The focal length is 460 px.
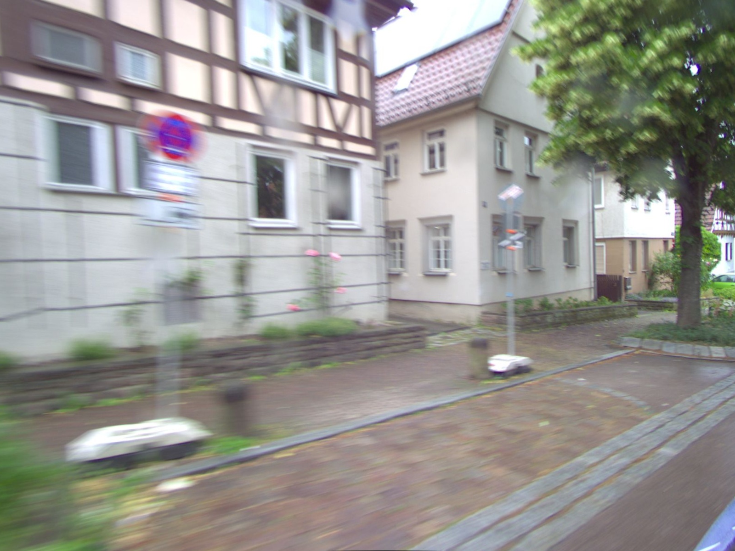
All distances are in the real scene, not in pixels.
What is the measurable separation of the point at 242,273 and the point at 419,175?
6.86 m

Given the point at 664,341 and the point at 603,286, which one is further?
the point at 603,286

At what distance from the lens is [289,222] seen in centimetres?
765

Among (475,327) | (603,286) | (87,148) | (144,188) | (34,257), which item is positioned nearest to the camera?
(34,257)

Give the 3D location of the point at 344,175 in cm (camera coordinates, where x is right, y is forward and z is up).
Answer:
(-47, 950, 201)

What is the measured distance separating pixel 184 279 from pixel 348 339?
2.50 meters

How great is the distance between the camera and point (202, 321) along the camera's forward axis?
6.52 metres

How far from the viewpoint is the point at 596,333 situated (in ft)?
33.3

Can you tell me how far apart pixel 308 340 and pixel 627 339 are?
21.0 feet

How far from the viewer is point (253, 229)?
23.2 feet

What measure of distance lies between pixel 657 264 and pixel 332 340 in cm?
1913

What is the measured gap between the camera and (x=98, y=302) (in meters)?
5.66

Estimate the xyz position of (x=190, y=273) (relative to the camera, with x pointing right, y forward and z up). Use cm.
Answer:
(-243, 640, 2)

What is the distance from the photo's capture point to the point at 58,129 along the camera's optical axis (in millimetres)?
5470

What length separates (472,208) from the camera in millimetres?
11090

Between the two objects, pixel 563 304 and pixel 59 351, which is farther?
pixel 563 304

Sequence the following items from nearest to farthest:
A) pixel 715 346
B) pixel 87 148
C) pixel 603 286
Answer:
pixel 87 148 < pixel 715 346 < pixel 603 286

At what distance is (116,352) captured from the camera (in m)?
5.43

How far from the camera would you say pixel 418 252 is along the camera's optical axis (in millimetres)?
12554

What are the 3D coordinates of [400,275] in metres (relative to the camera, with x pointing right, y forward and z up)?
(0.97, 13.07, -0.01)

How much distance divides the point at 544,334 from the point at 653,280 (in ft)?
44.2

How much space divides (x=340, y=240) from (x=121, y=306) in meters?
3.69

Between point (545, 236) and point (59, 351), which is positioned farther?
point (545, 236)
